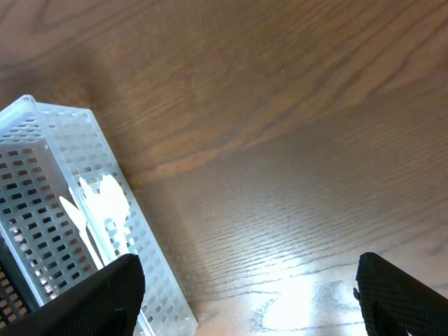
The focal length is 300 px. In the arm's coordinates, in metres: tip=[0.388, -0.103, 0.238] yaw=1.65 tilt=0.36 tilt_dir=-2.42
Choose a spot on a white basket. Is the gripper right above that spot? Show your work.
White basket: pixel (36, 149)
Spot straight below the gripper: (295, 168)
Gap right in the image ≈ -0.344 m
Gap up in the image ≈ 0.012 m
Image right, in the arm's axes = (cos(yaw), sin(yaw)) = (cos(1.65), sin(1.65)) = (-0.079, 0.997)
Image up, in the arm's axes = (-sin(yaw), cos(yaw)) = (-0.997, -0.079)
Move = gap right × image right + gap up × image up = -0.344 × (-0.079, 0.997) + 0.012 × (-0.997, -0.079) = (0.015, -0.344) m
New position = tip + move = (0.388, -0.103) + (0.015, -0.344) = (0.403, -0.447) m
Length of the move = √(0.015² + (-0.344)²) = 0.344 m
Lined up (within 0.02 m)? 0.344 ≥ 0.02, so no
